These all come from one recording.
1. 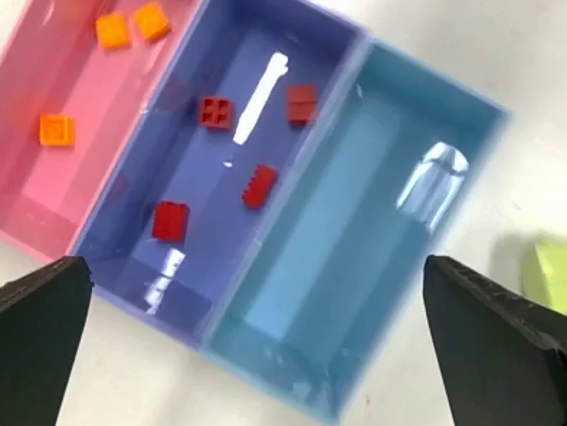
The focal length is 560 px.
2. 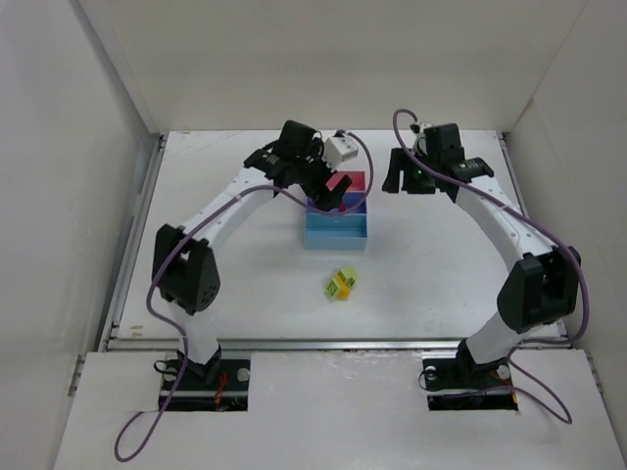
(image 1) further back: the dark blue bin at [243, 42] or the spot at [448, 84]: The dark blue bin at [243, 42].
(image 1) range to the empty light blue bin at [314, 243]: 328 mm.
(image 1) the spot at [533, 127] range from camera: 324 mm.
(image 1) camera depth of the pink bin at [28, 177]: 331 mm.
